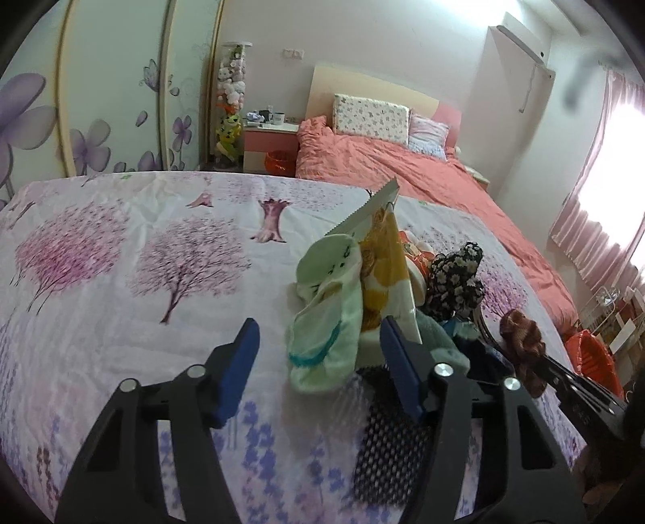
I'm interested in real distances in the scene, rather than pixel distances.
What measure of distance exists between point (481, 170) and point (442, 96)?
1047mm

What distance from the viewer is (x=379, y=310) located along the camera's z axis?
0.15 m

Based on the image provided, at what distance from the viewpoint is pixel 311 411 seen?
0.15 metres

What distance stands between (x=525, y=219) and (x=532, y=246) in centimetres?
155.9

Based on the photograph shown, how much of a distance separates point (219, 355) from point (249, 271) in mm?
153

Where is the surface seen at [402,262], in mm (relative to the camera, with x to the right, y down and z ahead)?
(49, -1, 148)

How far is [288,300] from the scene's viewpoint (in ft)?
0.70

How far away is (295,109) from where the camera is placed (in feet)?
6.01

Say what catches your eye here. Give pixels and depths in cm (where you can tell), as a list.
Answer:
- pale green sock (327, 319): 16.2 cm
- tree-print bedspread (121, 250): 20.8 cm
- nightstand (270, 137): 166.7 cm
- flower-painted wardrobe (101, 101)

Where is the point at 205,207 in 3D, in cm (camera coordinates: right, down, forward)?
(-15.2, -7.4, 29.2)

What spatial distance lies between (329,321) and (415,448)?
11.8cm

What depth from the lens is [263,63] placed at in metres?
1.50

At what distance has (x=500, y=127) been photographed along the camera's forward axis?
1.93m

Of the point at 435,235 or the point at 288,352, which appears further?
the point at 435,235

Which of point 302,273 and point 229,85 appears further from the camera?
point 229,85

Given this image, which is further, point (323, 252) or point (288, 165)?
point (288, 165)

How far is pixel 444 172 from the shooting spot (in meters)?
1.60

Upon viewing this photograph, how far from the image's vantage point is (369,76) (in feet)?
5.29
